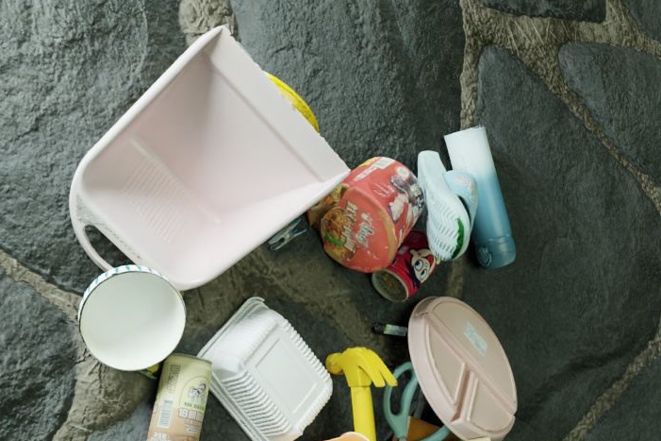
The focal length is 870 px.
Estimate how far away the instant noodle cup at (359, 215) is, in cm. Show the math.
Edge pixels: (329, 256), (414, 174)
Real span across the line of sight ≈ 16.0 cm
Span in pixels = √((414 - 329)² + (256 - 174)²) = 118 px
Depth = focal length · real span / span in pixels = 870 · 16.0 / 118 = 118.0 cm
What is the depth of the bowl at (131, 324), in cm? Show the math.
Edge pixels: (76, 317), (186, 317)
Real span across the line of sight ≈ 12.2 cm
Span in pixels = 186 - 76 = 110 px
Depth = focal length · real span / span in pixels = 870 · 12.2 / 110 = 96.5 cm
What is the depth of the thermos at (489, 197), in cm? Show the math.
Edge pixels: (464, 129), (499, 267)
Real span across the line of sight ≈ 22.1 cm
Span in pixels = √((499 - 464)² + (267 - 129)²) = 142 px
Depth = focal length · real span / span in pixels = 870 · 22.1 / 142 = 135.4 cm
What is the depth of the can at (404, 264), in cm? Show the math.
Edge pixels: (426, 236), (376, 290)
Real span across the line of sight ≈ 10.5 cm
Span in pixels = √((426 - 376)² + (290 - 236)²) = 74 px
Depth = focal length · real span / span in pixels = 870 · 10.5 / 74 = 123.4 cm
